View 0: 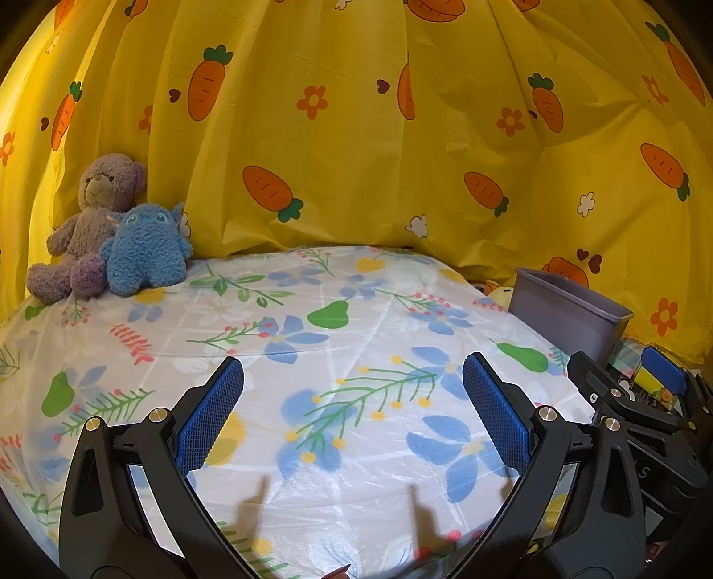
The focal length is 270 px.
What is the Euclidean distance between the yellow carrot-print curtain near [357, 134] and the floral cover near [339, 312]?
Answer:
357 millimetres
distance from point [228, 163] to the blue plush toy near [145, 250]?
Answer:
223 millimetres
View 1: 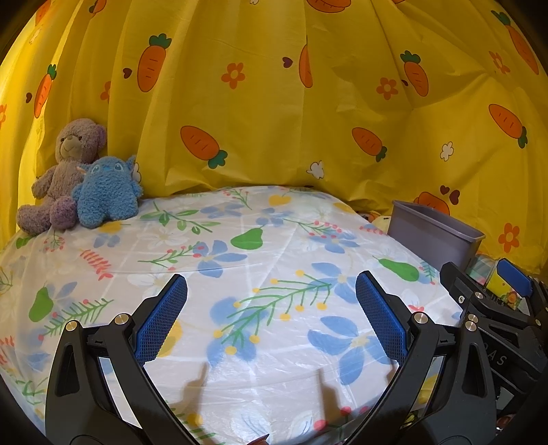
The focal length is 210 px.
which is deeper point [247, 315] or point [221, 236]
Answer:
Point [221, 236]
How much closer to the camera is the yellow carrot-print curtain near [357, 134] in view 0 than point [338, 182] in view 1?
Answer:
175 millimetres
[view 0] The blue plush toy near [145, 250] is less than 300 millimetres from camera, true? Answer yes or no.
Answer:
No
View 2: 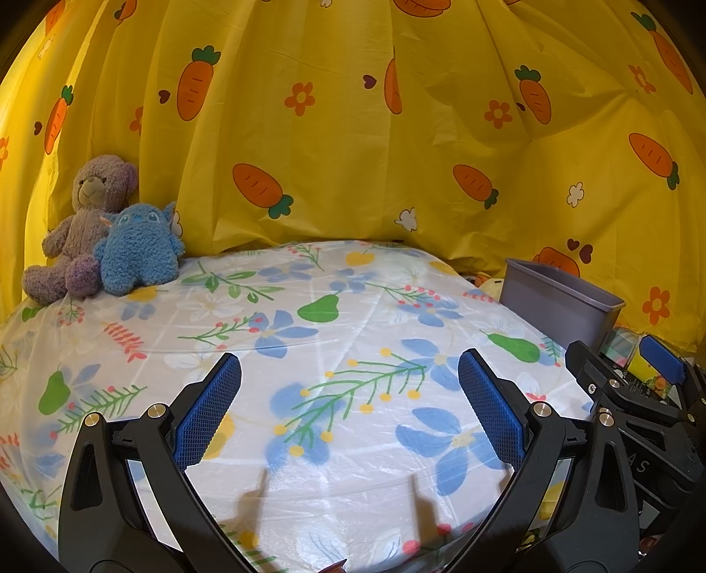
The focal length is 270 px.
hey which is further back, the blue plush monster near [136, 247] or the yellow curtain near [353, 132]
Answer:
The yellow curtain
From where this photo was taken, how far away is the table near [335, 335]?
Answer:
335 millimetres
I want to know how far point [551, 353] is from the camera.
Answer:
296 millimetres
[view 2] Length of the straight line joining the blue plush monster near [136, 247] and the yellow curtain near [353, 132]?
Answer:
477 millimetres
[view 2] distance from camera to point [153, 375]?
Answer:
224 millimetres
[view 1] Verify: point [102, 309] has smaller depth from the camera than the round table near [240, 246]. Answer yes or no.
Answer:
Yes
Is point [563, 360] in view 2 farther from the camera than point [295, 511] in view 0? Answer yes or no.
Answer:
Yes
